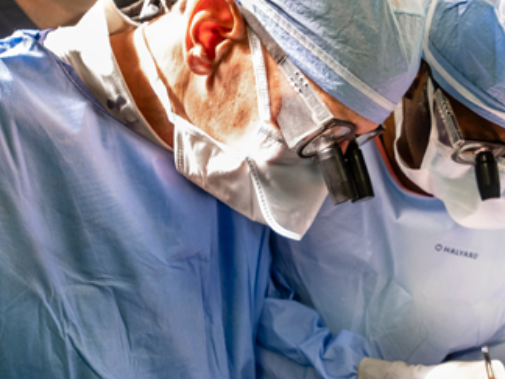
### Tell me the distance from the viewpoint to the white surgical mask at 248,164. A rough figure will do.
Somewhere near 36 inches.

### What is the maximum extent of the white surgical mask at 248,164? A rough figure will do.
It's 9 inches long.

